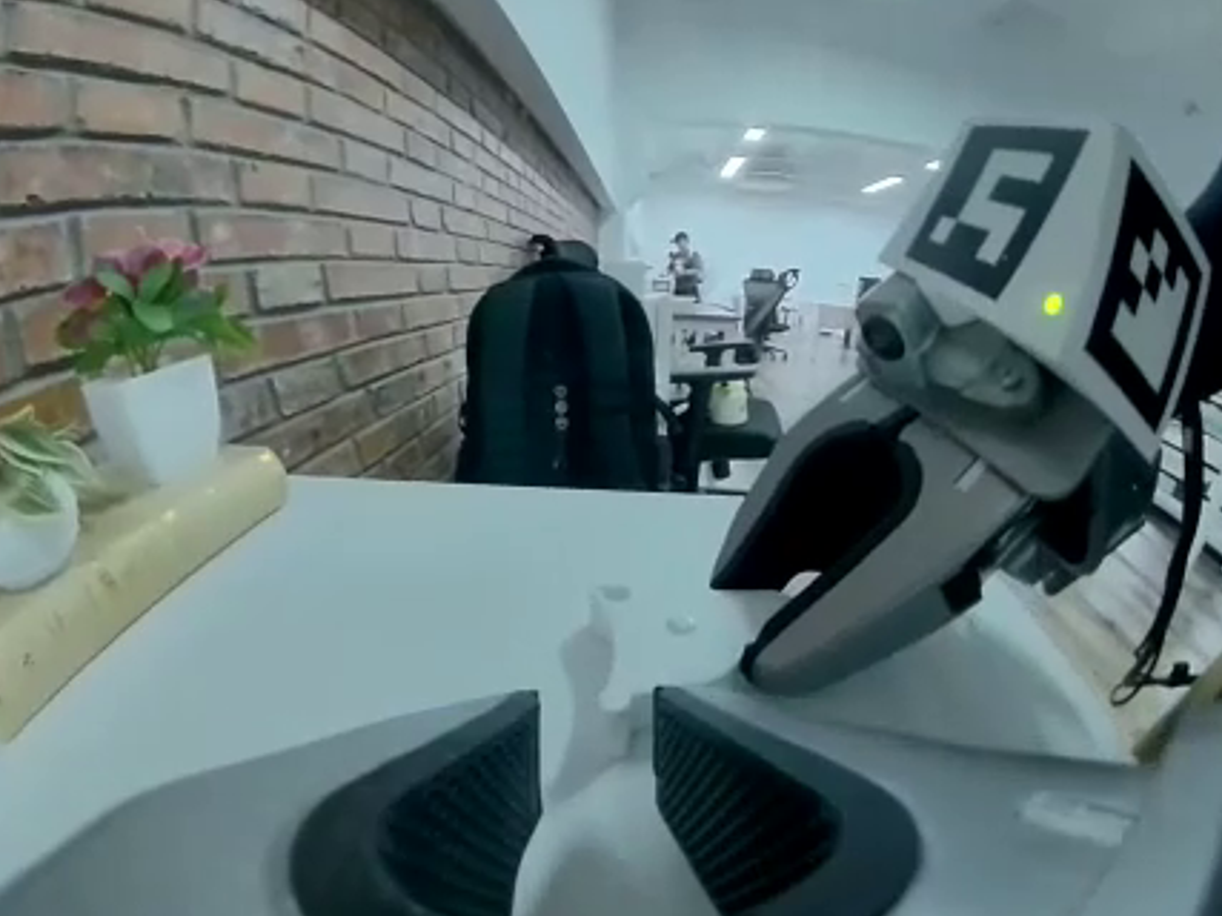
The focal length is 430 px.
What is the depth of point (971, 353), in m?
0.101
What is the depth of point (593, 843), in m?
0.099
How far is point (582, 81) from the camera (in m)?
1.268
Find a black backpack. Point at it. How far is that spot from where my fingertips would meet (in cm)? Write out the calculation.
Where the fingertips would meet: pixel (615, 681), depth ≈ 11.0 cm
Black backpack: pixel (556, 342), depth ≈ 66.8 cm
Ahead = object depth - fingertip depth = 66.8 - 11.0 = 55.8 cm
Right of the fingertips ≈ -5.4 cm
Down from the fingertips ≈ -27.8 cm
Total distance = √(ahead² + right² + down²) = √(55.8² + (-5.4)² + (-27.8)²) = 62.6 cm
